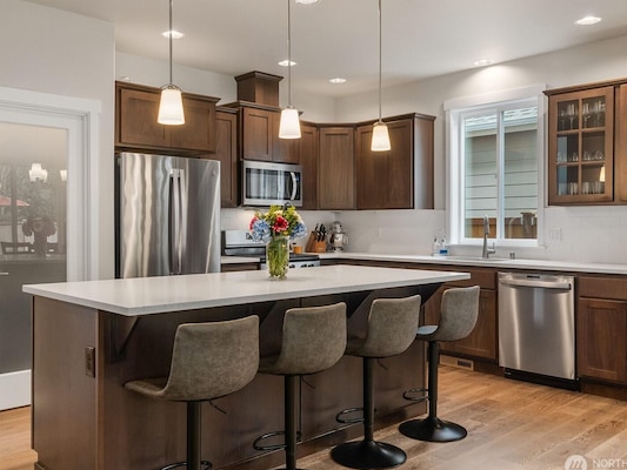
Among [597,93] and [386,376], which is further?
[597,93]

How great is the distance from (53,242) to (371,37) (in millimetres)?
2959

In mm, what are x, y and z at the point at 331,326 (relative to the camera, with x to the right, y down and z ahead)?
(80, 418, 2713)

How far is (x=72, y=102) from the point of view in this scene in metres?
4.21

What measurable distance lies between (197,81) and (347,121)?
202 centimetres

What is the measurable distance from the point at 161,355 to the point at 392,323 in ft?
3.79

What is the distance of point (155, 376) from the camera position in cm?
263

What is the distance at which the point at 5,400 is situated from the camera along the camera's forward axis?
3.97 metres

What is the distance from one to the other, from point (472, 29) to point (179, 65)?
8.97 feet

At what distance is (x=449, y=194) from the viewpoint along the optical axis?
608 cm

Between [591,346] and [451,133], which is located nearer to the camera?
[591,346]

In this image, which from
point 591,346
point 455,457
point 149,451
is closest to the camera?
point 149,451

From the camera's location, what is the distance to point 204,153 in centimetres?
532

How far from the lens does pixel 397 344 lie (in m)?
3.08

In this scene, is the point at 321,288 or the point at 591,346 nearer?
the point at 321,288

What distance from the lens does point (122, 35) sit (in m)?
4.77

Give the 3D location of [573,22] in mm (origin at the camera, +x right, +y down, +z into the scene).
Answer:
(1961, -1603, 4512)

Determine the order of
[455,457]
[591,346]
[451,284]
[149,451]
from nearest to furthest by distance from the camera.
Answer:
[149,451] → [455,457] → [591,346] → [451,284]

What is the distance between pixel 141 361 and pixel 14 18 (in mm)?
2743

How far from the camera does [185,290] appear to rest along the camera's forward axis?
2.73 metres

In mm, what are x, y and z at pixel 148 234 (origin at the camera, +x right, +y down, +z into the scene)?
(-1296, -5, 4613)

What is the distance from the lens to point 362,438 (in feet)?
11.5

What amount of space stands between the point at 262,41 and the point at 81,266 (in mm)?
2337
